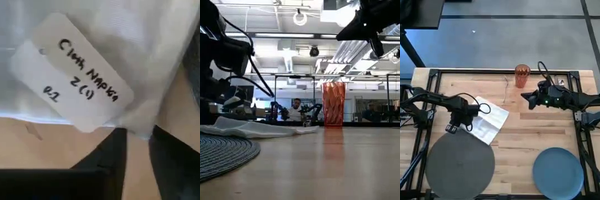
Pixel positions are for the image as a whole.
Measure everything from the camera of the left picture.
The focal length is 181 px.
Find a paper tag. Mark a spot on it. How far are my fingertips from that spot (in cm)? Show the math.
Where the fingertips would meet: pixel (139, 133), depth ≈ 11.0 cm
Paper tag: pixel (72, 75), depth ≈ 9.0 cm
Ahead = object depth - fingertip depth = 9.0 - 11.0 = -2.0 cm
Right of the fingertips ≈ -3.5 cm
Down from the fingertips ≈ -3.2 cm
Total distance = √(ahead² + right² + down²) = √((-2.0)² + (-3.5)² + (-3.2)²) = 5.1 cm
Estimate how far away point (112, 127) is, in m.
0.111
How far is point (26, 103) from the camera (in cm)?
9.6
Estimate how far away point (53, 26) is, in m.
0.080
